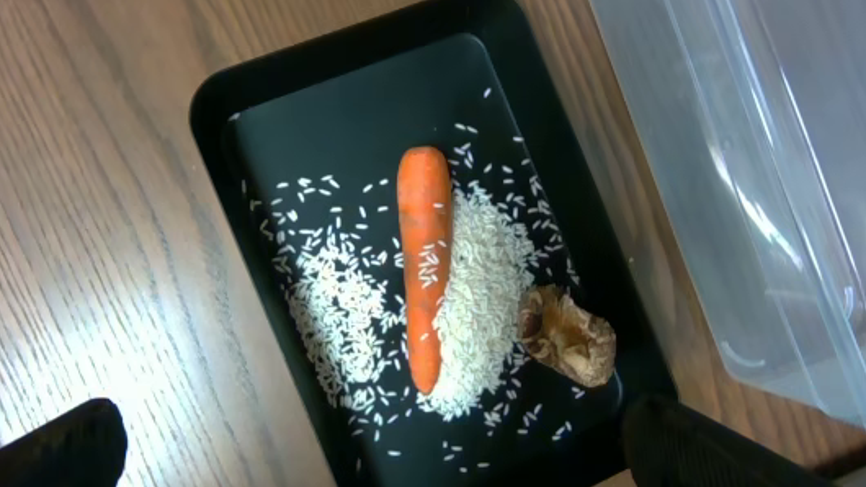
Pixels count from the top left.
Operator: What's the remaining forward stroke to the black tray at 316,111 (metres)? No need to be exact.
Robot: 0.23 m more.
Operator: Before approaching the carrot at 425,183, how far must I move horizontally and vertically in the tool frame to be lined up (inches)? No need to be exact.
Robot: It's 1 in right and 1 in down.
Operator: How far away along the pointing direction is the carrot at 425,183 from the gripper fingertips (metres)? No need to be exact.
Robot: 0.20 m more.
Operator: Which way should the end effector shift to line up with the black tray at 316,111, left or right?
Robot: Going by the photo, left.
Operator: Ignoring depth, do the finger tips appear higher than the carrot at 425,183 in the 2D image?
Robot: No.
